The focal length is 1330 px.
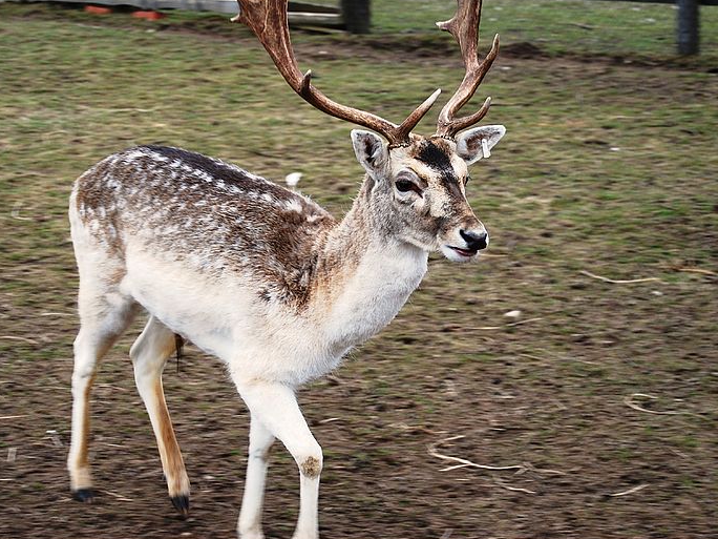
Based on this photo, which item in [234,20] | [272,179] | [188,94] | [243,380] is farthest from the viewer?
[188,94]

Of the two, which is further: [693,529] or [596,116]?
[596,116]

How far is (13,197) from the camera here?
805 centimetres

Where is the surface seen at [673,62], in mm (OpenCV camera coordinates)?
(2480, -1631, 10491)

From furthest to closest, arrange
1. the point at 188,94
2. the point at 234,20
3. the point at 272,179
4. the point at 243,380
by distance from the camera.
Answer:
1. the point at 188,94
2. the point at 272,179
3. the point at 234,20
4. the point at 243,380

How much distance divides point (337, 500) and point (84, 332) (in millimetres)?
1194

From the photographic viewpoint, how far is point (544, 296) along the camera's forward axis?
695 cm

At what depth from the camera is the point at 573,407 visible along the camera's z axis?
5.91 metres

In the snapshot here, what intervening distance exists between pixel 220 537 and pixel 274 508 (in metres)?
0.33

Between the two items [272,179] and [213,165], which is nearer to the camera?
[213,165]

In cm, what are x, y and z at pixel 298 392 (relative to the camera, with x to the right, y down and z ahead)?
(-28, 57, 620)

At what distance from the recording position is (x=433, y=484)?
5.36 m

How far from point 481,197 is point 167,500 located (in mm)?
3448

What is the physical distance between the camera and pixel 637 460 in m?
5.48

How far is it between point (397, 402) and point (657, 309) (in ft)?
5.32

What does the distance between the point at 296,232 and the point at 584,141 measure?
4.31 metres

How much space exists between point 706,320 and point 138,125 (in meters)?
4.22

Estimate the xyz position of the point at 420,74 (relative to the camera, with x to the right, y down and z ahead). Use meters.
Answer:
(0.48, -1.52, 10.35)

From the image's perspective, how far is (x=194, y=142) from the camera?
28.7ft

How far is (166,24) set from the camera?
11.8 meters

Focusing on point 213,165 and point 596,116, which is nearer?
point 213,165

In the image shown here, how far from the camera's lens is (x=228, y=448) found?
5658 millimetres

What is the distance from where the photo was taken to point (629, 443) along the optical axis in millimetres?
5612
